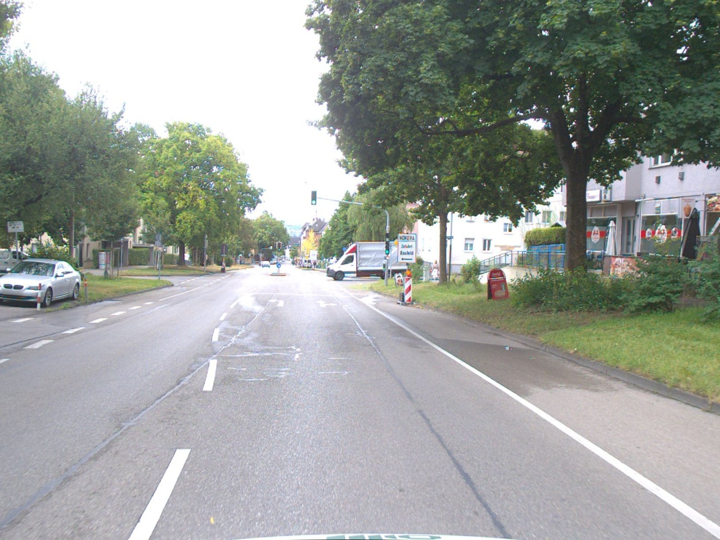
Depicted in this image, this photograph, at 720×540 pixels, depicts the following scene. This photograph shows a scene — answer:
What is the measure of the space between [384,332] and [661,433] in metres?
11.4

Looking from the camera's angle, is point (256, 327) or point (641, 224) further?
point (641, 224)

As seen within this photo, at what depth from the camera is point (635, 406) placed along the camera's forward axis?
27.8 ft

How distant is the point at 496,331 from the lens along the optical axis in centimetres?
1839

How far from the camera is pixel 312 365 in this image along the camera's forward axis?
38.9 feet

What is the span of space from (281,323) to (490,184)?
11.0 metres

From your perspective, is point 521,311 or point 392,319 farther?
point 392,319

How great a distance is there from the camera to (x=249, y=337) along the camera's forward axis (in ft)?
53.3

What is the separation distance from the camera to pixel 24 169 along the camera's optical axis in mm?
29152

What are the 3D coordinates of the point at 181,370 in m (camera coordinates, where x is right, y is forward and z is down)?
(-2.70, 10.92, 1.44)

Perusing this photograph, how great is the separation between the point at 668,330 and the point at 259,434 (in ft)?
29.2

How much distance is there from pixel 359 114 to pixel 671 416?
13392 mm

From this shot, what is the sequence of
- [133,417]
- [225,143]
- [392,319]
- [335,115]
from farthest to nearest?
1. [225,143]
2. [392,319]
3. [335,115]
4. [133,417]

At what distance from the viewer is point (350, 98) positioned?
15.7 m

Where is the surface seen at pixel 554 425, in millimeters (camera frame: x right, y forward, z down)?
(1925, 7254, 1474)

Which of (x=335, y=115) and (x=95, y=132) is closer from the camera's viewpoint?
(x=335, y=115)

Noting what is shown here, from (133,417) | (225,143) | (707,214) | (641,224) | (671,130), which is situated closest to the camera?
(133,417)

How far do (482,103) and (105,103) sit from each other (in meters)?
15.9

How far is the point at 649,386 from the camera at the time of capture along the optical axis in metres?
9.94

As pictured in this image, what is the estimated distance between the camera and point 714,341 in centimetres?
1126

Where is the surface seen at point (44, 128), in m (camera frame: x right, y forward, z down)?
(-12.12, 27.66, -5.16)

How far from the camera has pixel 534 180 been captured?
2682 cm

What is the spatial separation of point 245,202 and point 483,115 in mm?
53275
